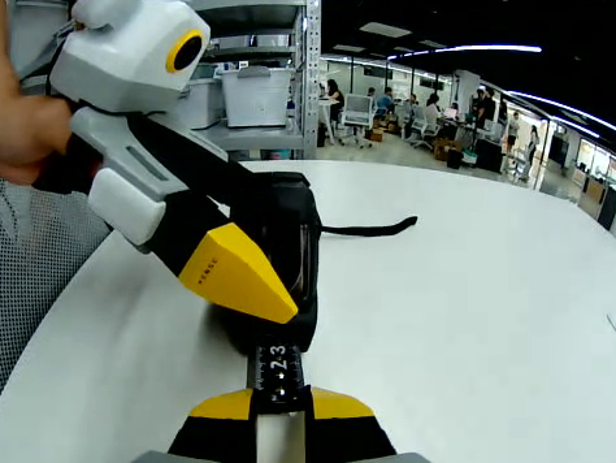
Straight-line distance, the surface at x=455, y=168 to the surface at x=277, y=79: three thousand seven hundred five millimetres.
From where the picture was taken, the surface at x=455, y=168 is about three thousand seven hundred seventy millimetres away.
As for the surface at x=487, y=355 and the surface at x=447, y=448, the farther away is the surface at x=487, y=355.
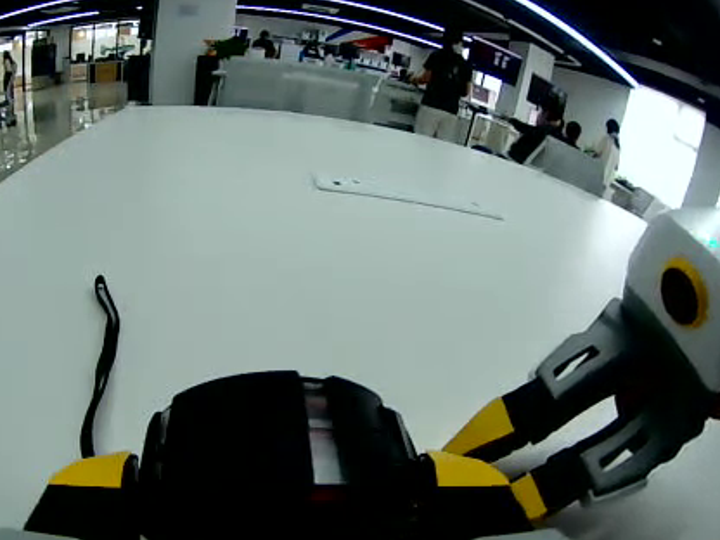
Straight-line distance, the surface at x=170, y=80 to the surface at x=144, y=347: five thousand three hundred seventy-six millimetres.
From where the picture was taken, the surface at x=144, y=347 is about one hundred eighty millimetres away.
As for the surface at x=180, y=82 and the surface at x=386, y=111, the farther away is the surface at x=180, y=82.
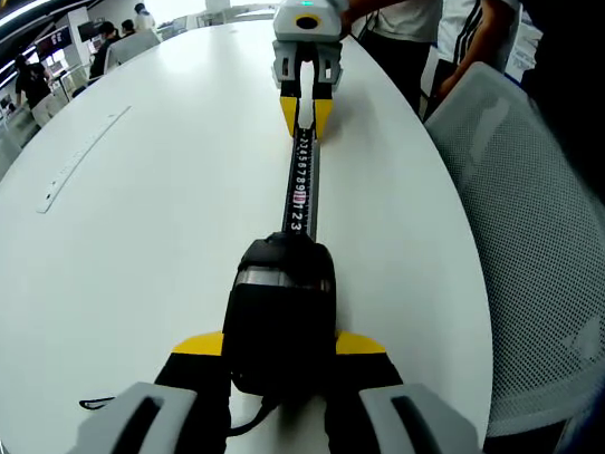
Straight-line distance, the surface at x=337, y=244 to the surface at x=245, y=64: five hundred twenty-five millimetres.
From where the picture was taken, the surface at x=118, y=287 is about one hundred fifty-seven millimetres away.
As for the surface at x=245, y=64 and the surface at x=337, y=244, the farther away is the surface at x=245, y=64.
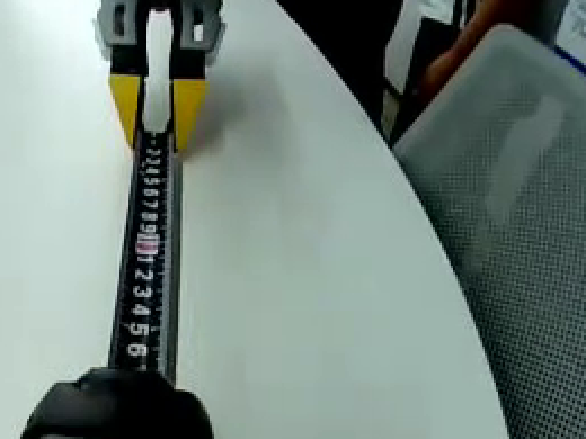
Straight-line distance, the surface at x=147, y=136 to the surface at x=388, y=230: one hundred sixty-four millimetres.
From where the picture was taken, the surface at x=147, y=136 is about two hundred ninety-seven millimetres away.
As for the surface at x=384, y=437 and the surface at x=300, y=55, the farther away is the surface at x=300, y=55.
